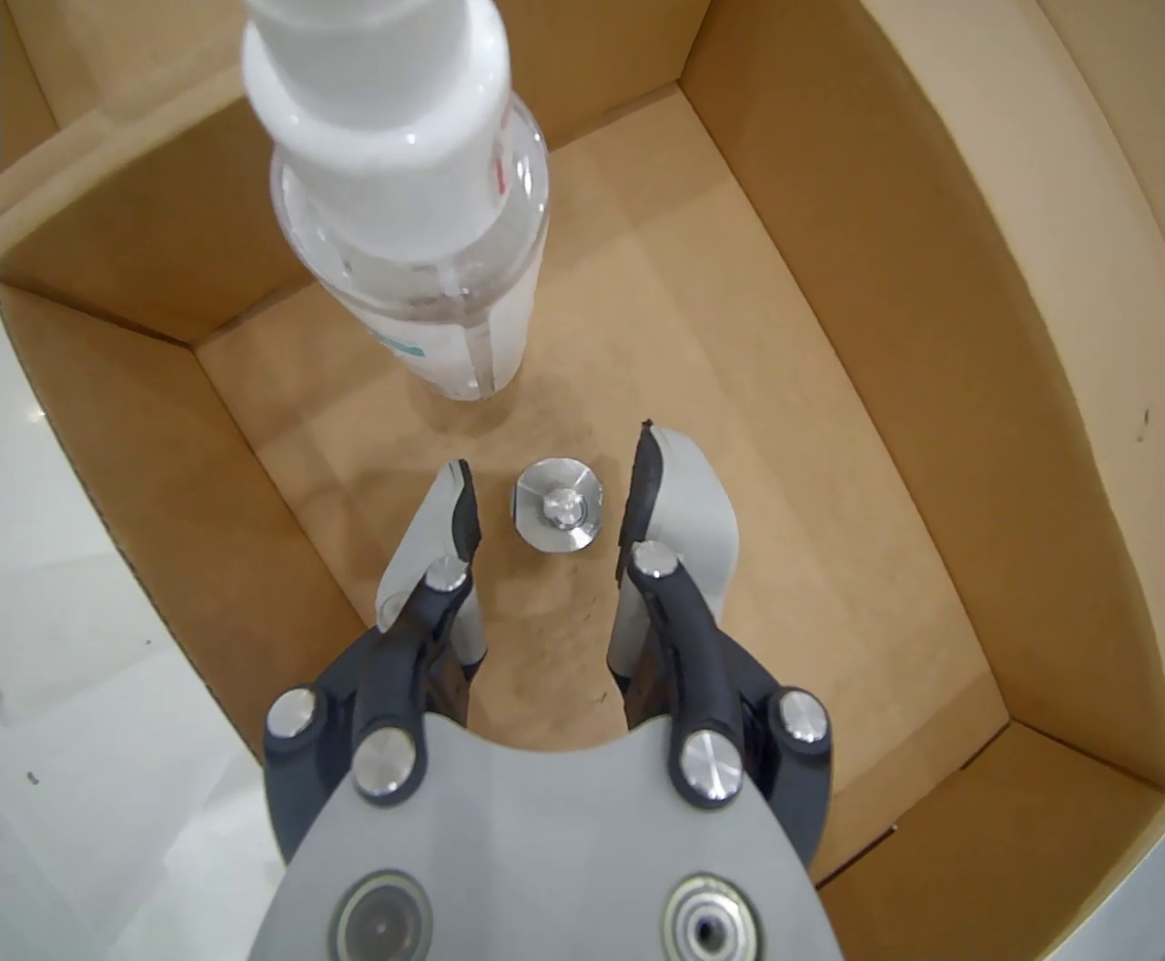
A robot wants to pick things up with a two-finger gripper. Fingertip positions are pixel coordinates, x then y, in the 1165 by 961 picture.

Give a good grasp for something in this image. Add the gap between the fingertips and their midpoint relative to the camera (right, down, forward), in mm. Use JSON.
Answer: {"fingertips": [[491, 538], [611, 456]], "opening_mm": 48, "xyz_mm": [-6, 13, 144]}

